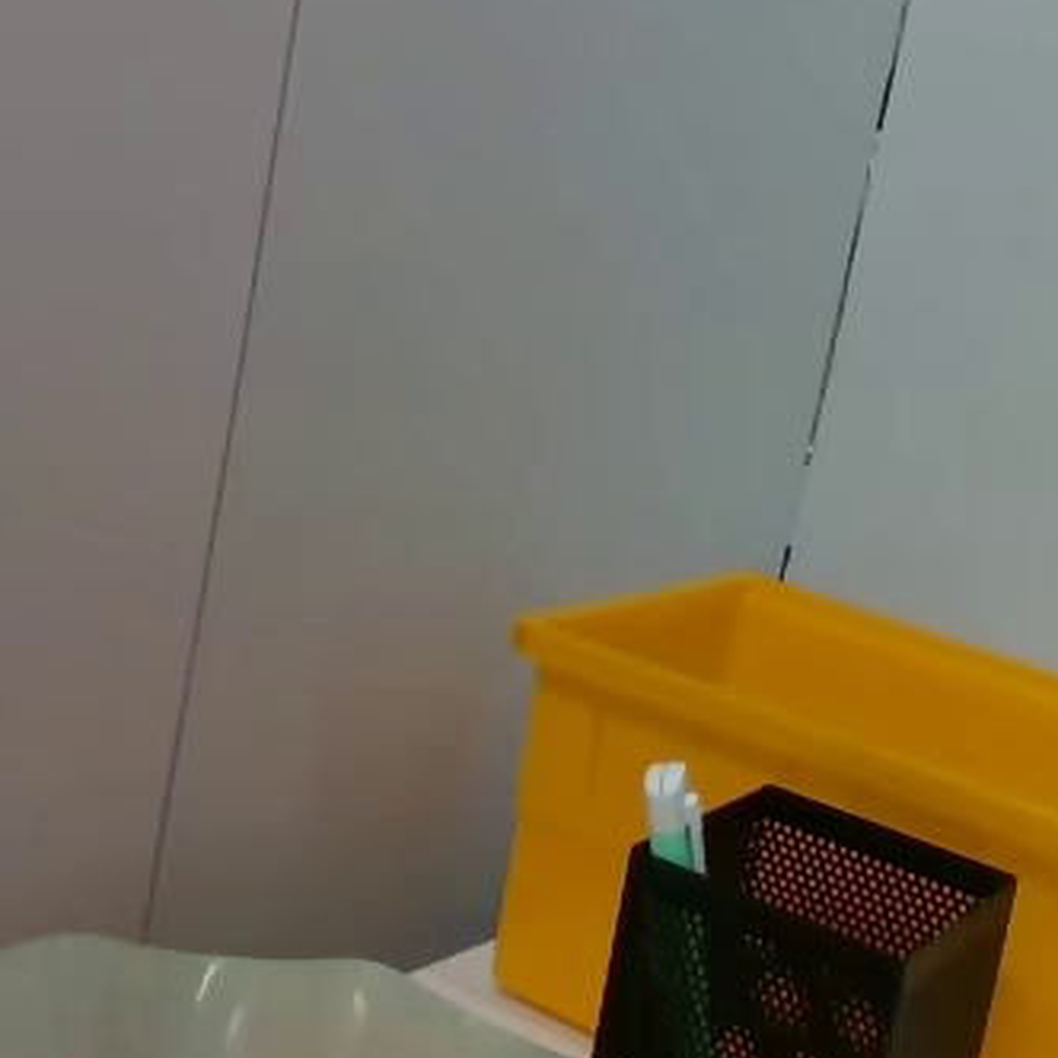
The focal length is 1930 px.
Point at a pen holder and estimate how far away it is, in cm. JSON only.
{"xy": [801, 989], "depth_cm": 42.1}
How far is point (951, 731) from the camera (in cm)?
63.8
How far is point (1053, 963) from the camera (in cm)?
49.3
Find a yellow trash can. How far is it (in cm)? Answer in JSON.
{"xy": [884, 712], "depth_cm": 64.9}
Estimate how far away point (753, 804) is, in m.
0.494
